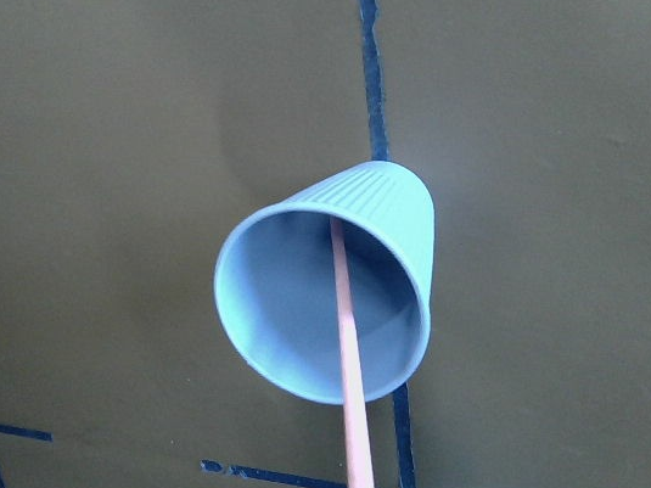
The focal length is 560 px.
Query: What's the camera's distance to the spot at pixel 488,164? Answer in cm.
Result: approximately 27.4 cm
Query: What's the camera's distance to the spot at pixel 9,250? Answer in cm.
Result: approximately 40.4 cm
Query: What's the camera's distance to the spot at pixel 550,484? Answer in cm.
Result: approximately 33.2 cm
